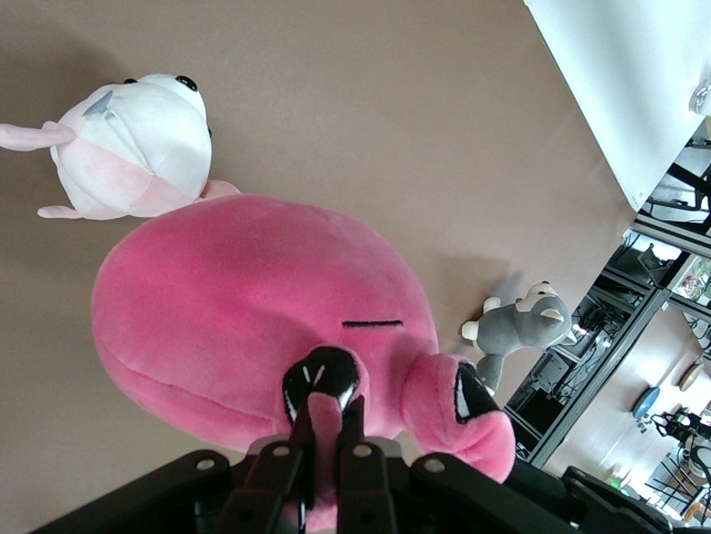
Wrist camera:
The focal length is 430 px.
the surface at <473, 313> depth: 912 mm
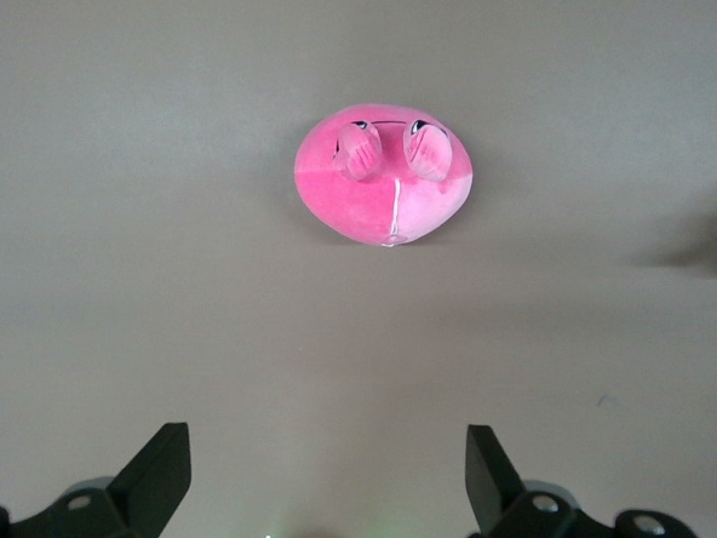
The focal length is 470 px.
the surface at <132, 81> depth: 573 mm
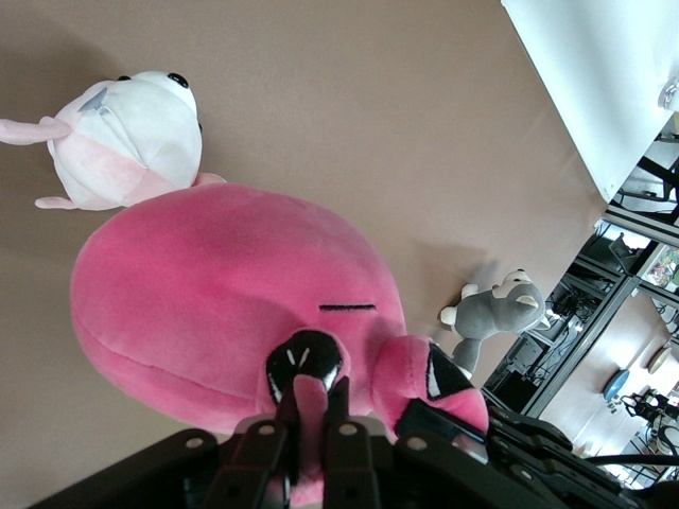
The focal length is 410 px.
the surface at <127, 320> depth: 176 mm
